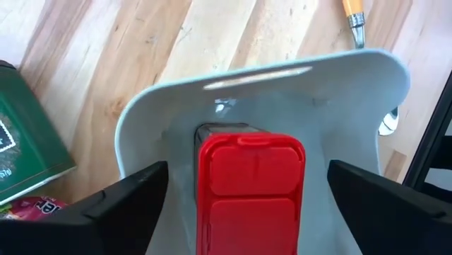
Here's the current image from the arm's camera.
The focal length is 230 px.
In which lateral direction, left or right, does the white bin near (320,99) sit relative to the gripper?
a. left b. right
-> b
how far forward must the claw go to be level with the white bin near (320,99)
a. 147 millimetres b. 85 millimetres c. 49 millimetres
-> b
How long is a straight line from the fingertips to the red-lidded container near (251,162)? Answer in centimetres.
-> 1.6 centimetres
